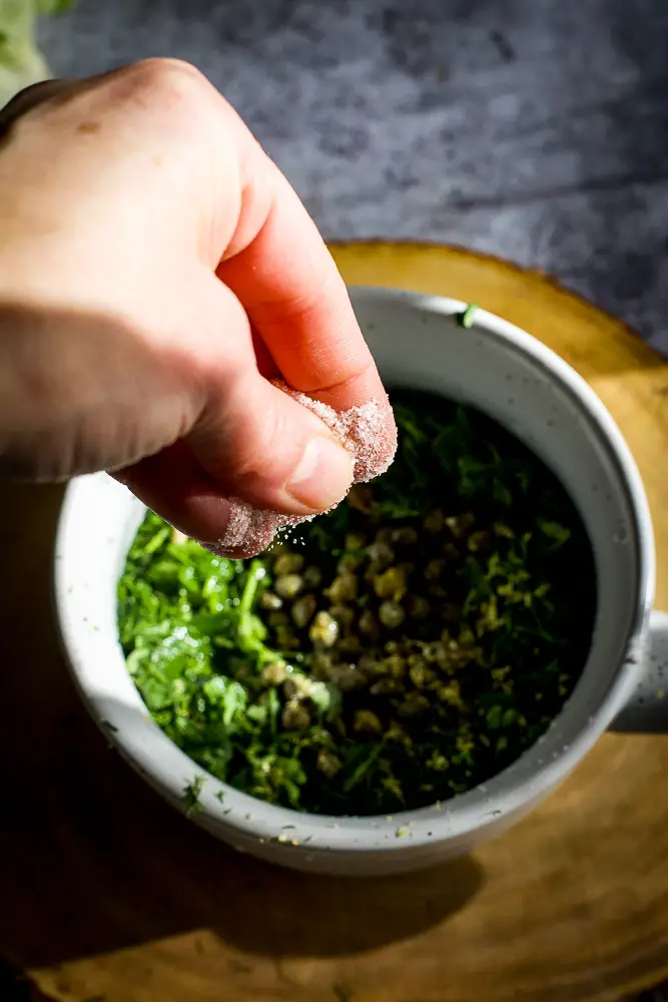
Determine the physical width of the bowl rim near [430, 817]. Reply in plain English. From the image, the width of the bowl rim near [430, 817] is estimated at 12.2 centimetres.
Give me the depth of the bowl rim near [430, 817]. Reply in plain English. Measured from the camera, the bowl rim near [430, 817] is 32.4 centimetres away.
